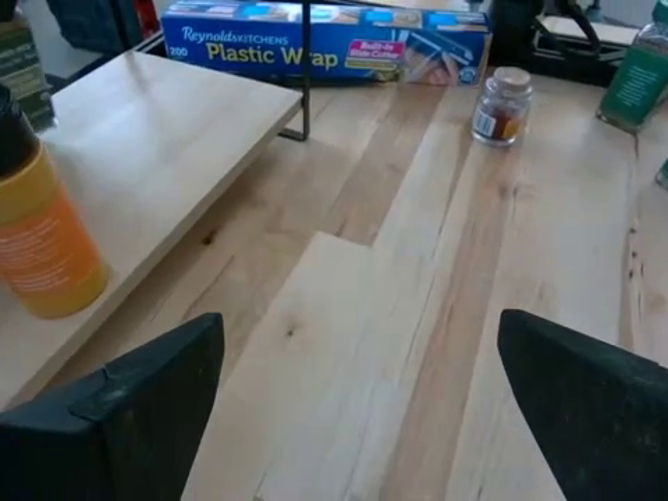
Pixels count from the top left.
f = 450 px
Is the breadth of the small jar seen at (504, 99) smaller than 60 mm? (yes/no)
yes
